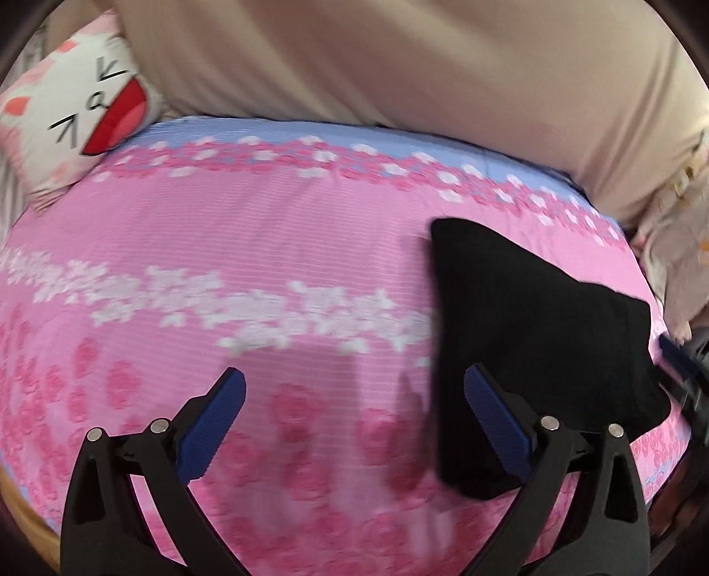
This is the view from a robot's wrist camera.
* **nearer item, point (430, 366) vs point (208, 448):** Point (208, 448)
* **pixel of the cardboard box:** Not in view
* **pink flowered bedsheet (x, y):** (265, 247)
